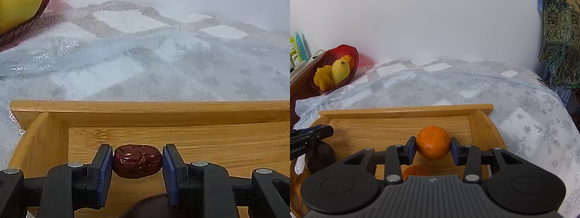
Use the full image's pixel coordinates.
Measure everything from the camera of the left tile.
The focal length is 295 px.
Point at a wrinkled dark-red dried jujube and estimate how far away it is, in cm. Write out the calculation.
Location: (137, 162)
Edges: (137, 144), (137, 179)
Apparent span = 179 - 144 = 35 px
Physical span ~ 1.8 cm
Distance from the camera = focal length * physical span / apparent span = 295 * 1.8 / 35 = 15.2 cm
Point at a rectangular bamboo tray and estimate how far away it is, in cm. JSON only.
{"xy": [181, 108], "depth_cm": 22.9}
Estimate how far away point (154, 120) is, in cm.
22.6
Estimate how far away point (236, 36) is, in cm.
46.3
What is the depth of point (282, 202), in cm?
7.2
